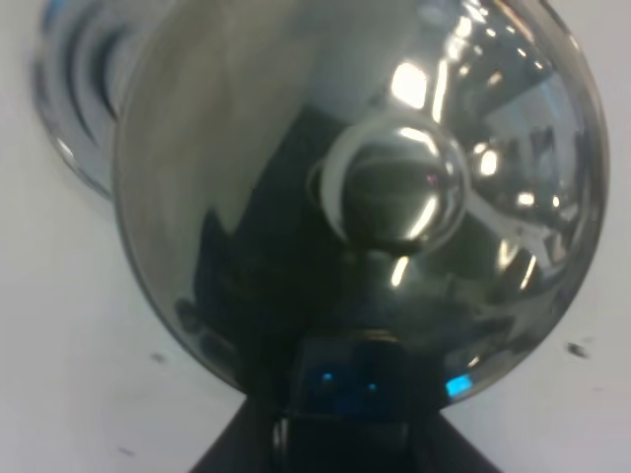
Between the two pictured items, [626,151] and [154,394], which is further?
[154,394]

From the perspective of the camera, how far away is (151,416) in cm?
28.3

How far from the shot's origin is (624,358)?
20.2cm

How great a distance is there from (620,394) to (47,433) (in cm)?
26.8

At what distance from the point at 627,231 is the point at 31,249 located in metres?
0.242

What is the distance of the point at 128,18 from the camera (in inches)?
7.97

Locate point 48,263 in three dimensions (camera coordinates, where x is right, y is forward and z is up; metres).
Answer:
(-0.120, 0.274, -0.013)

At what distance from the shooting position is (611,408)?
0.209m

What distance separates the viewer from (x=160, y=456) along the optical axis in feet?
0.954

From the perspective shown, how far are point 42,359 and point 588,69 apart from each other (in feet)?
0.870

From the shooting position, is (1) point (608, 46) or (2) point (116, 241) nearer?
(1) point (608, 46)

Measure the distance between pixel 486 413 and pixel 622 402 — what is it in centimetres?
4.7

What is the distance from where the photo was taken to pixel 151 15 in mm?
200

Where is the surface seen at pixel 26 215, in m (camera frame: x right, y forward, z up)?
(-0.128, 0.269, 0.008)

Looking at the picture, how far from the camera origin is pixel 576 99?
17.7cm

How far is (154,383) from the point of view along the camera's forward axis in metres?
0.276

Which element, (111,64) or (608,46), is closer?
(608,46)

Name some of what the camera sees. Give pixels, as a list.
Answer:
- stainless steel teapot (366, 187)
